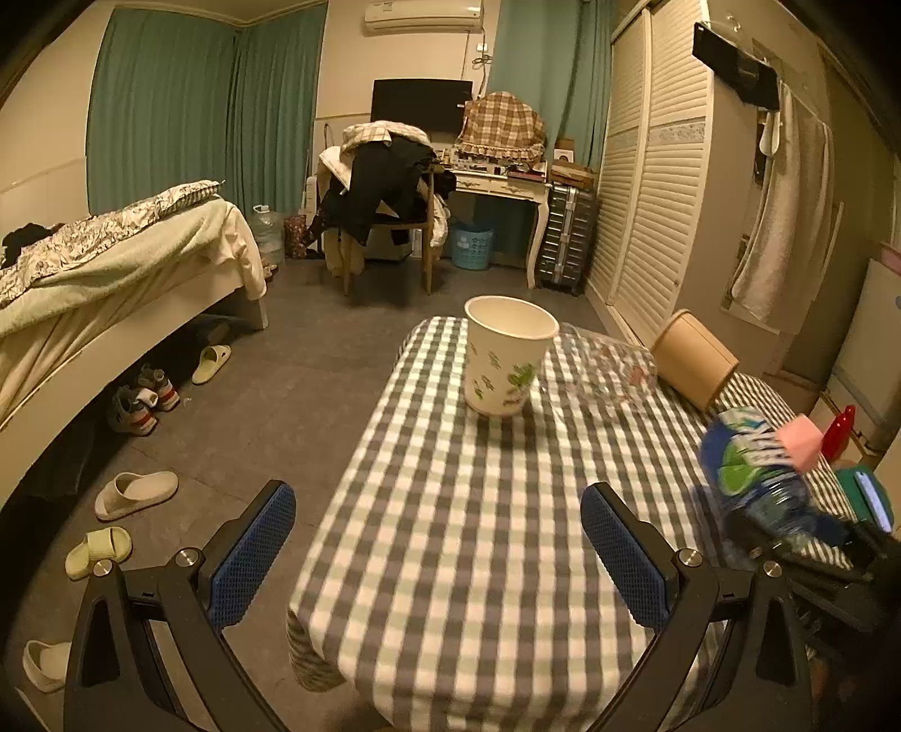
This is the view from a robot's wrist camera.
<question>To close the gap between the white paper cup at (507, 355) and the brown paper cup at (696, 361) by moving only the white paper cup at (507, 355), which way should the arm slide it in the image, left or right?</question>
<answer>Right.</answer>
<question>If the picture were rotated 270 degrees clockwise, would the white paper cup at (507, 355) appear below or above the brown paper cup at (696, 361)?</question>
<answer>Below.</answer>
